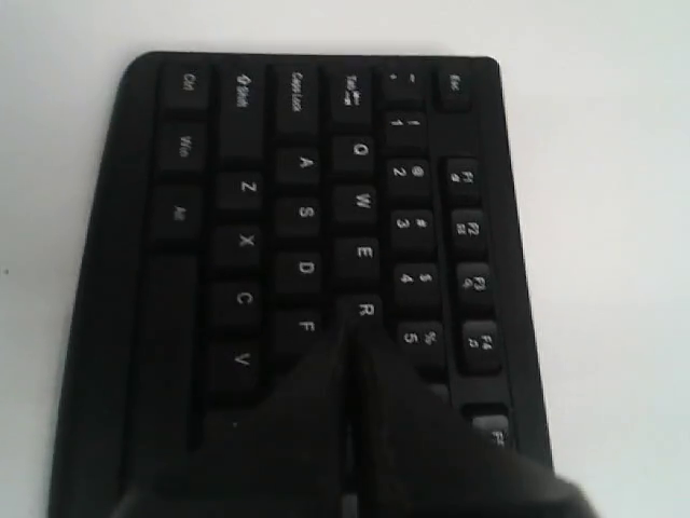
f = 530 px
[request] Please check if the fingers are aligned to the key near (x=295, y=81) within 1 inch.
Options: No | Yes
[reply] No
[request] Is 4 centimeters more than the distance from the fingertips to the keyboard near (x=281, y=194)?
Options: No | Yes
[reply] No
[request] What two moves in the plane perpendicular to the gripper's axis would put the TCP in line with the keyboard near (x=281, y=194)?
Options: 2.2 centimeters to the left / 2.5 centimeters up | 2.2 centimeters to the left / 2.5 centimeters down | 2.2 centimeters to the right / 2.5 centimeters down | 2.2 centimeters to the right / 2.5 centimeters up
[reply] 2.2 centimeters to the left / 2.5 centimeters up
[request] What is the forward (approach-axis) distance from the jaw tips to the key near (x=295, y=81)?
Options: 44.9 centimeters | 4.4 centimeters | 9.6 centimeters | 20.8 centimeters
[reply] 9.6 centimeters
